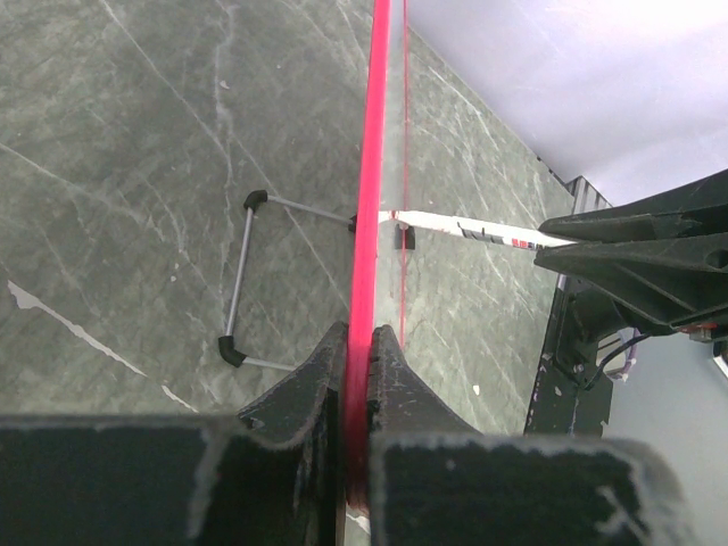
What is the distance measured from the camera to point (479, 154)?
2.195 feet

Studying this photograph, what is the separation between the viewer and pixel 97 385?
0.315 meters

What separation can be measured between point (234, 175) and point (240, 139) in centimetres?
4.1

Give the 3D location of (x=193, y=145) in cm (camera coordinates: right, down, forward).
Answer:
(-14.4, -10.9, 42.3)

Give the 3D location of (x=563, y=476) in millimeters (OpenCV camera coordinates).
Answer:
(13, 13, 32)

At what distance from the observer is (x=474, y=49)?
0.741m

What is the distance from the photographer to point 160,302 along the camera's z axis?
357 millimetres

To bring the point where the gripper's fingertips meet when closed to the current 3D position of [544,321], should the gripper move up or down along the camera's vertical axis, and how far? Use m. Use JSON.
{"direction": "down", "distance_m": 0.042}

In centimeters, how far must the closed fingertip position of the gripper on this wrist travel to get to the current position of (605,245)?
14.9

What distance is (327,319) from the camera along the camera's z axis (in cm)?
42.9

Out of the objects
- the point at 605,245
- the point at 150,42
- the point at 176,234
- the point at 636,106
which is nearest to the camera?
the point at 605,245

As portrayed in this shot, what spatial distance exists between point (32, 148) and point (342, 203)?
0.837 ft

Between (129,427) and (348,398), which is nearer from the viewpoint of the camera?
(129,427)

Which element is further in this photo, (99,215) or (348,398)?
(99,215)

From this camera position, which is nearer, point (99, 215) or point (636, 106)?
point (99, 215)

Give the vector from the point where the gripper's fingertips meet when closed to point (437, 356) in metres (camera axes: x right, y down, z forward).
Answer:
(0.073, 0.064, 0.333)

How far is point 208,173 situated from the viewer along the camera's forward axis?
421 millimetres

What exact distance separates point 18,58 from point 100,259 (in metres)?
0.167

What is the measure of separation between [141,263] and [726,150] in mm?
787

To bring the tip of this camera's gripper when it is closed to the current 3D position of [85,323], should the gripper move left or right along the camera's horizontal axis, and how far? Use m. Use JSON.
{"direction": "left", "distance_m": 0.181}

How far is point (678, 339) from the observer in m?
0.785

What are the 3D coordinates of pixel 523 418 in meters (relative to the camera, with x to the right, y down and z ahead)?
(0.171, 0.155, 0.515)

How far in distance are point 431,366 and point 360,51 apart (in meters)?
0.396

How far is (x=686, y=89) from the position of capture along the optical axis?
2.164ft

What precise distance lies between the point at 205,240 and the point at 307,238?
94mm

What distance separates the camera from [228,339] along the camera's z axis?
0.369m

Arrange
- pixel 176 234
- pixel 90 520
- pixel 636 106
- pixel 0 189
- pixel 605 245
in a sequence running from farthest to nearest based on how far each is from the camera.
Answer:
1. pixel 636 106
2. pixel 176 234
3. pixel 0 189
4. pixel 605 245
5. pixel 90 520
